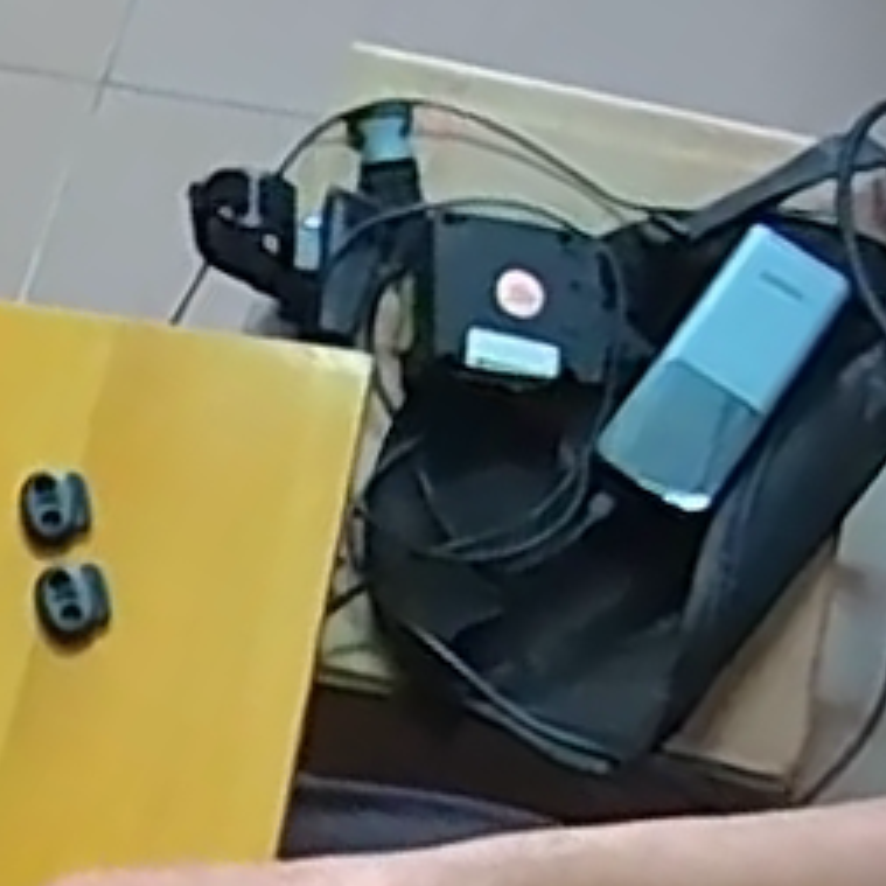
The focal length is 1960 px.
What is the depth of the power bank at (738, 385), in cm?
81.6
